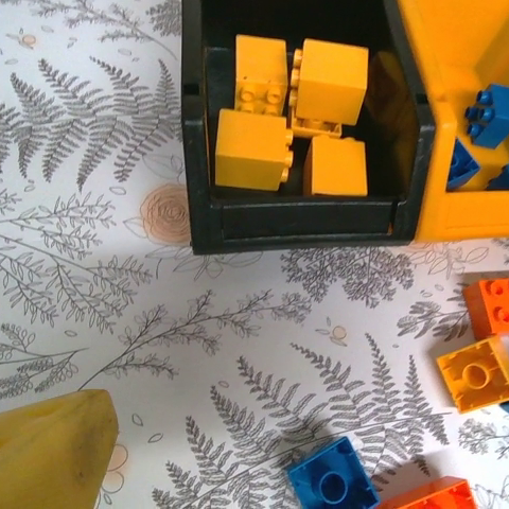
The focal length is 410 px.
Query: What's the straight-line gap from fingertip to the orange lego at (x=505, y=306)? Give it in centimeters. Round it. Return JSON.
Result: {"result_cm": 18}
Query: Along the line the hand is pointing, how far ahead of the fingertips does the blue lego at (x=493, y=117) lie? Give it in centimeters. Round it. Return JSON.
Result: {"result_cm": 23}
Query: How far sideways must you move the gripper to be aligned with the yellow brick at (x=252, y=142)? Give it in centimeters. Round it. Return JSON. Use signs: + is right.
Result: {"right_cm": -4}
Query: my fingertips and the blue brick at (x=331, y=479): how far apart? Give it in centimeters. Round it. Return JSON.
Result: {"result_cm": 11}
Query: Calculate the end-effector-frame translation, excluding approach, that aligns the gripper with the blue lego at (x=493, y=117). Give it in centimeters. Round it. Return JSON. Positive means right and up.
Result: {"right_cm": 12, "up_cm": 3}
